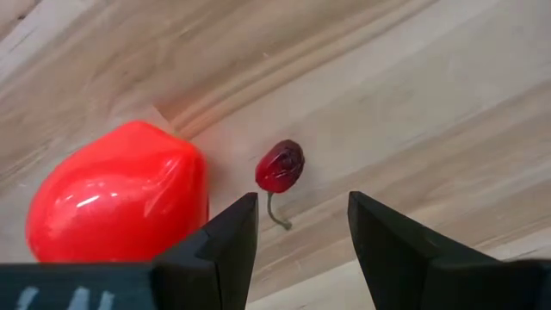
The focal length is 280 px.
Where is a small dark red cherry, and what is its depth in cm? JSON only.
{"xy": [280, 166], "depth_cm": 11.4}
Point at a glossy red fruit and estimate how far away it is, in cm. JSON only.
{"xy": [116, 202], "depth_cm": 8.5}
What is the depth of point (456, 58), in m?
0.115
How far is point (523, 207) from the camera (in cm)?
14.3
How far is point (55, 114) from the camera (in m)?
0.121
